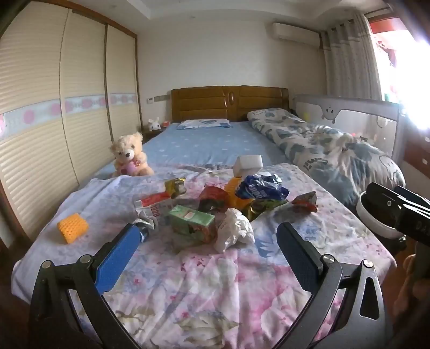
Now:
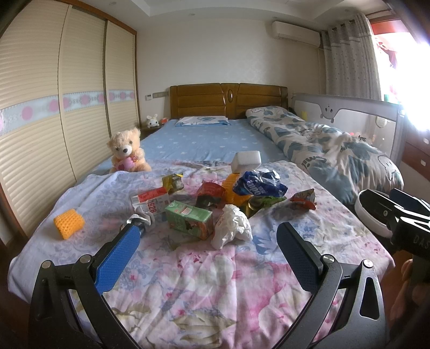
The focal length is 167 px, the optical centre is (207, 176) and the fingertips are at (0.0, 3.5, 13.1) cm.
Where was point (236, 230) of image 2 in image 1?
[239, 234]
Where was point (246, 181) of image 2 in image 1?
[248, 185]
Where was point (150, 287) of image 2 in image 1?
[154, 290]
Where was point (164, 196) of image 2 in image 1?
[167, 201]
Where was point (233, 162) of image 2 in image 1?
[236, 165]
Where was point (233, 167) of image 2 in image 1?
[235, 171]
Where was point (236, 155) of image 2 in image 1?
[238, 159]
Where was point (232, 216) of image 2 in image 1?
[235, 220]
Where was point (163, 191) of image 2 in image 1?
[166, 195]
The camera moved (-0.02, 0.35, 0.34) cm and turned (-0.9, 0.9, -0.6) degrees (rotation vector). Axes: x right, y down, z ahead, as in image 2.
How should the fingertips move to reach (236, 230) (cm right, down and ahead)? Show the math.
Match in image 1: (239, 234)
Lens distortion: small
With the camera's turn undone = (239, 234) rotated by (0.9, -0.9, 0.6) degrees = (236, 231)
Parallax in y = 231 - 230 = 1 px, too small to triangulate
Depth by eye ≈ 25.0 cm
Right of the camera ≈ 4.7 cm
Down from the camera ≈ 8.6 cm
From the fingertips = (right, down, depth) - fingertips = (4.7, 8.6, 25.0) - (0.0, 3.5, 13.1) = (4.7, 5.1, 11.9) cm
Between the fingers? no
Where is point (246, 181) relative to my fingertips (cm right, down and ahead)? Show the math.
Match in image 1: (248, 185)
Lens distortion: small
With the camera's turn undone = (248, 185) rotated by (0.9, -0.9, 0.6) degrees = (245, 183)
Parallax in y = 183 - 181 = 2 px, too small to triangulate
Depth by eye ≈ 30.1 cm
Right of the camera ≈ 7.3 cm
Down from the camera ≈ 0.9 cm
From the fingertips = (right, down, depth) - fingertips = (7.3, 0.9, 30.1) - (0.0, 3.5, 13.1) = (7.3, -2.6, 17.0) cm
Between the fingers? no
